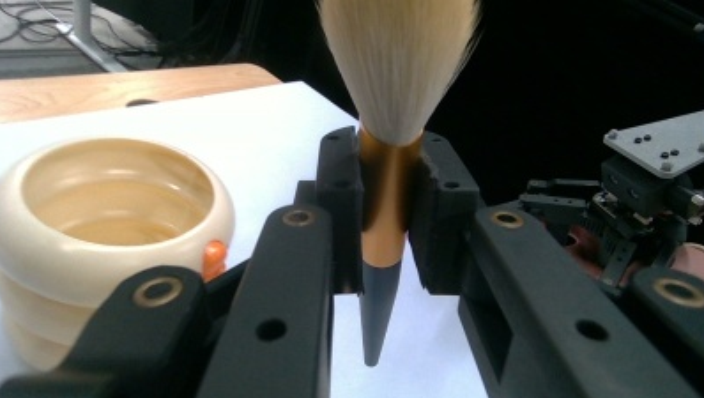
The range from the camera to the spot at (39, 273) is 15.0 cm.
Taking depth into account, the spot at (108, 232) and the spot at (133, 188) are 2.9 cm apart.
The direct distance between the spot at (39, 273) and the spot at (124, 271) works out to 3.0 cm.
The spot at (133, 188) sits 22.7 cm from the camera.
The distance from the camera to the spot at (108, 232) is 22.5 cm.
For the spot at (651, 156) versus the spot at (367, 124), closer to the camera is the spot at (367, 124).
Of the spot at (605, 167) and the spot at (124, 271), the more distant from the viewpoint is the spot at (605, 167).
